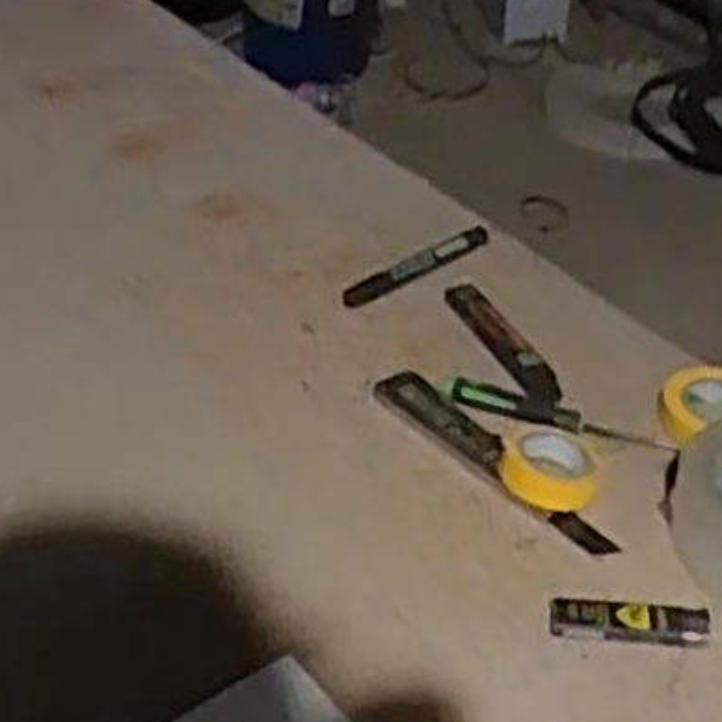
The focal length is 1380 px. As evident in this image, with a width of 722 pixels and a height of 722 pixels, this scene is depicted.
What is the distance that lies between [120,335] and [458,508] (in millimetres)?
269

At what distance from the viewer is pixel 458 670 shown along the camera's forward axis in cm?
68.3

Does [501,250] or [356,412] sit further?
[501,250]

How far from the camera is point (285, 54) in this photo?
2880mm

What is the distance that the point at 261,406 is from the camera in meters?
0.849

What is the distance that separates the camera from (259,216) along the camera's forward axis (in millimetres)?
992

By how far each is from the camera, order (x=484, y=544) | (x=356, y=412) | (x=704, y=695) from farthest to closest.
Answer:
(x=356, y=412), (x=484, y=544), (x=704, y=695)

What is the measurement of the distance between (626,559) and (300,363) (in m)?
0.248

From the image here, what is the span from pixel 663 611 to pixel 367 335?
0.959ft

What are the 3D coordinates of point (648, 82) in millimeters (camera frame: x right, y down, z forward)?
(584, -566, 2758)

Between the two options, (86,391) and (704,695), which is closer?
(704,695)

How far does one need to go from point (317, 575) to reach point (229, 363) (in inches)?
7.73

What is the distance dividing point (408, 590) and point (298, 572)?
0.195 ft

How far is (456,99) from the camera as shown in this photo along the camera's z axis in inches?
111.39

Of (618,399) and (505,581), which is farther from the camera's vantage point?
(618,399)

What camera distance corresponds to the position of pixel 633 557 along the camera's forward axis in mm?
736

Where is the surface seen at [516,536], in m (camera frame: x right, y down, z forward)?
(0.086, 0.097, 0.755)

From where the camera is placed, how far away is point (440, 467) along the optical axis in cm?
80.2

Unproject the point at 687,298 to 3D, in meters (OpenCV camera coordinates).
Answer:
(0.556, -0.106, 2.310)

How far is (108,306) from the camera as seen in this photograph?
932mm

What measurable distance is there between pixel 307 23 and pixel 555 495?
2.126 m

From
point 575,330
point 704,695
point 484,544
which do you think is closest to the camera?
point 704,695

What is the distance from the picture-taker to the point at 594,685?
67.4 centimetres
